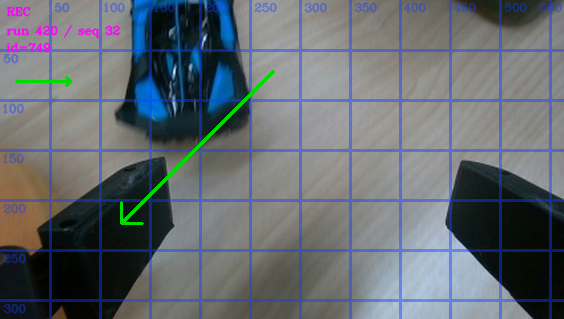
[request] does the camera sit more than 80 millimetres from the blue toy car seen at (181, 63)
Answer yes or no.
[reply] Yes
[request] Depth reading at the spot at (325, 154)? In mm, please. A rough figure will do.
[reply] 170
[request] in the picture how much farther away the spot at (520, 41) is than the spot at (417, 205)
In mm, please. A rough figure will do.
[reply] 46
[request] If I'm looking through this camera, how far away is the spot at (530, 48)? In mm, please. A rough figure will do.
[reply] 202
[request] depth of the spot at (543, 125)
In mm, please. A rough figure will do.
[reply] 179
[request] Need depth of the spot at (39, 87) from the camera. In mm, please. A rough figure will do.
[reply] 190
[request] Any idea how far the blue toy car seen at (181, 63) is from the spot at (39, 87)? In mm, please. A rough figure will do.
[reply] 108
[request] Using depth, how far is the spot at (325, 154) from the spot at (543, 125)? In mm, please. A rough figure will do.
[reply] 139
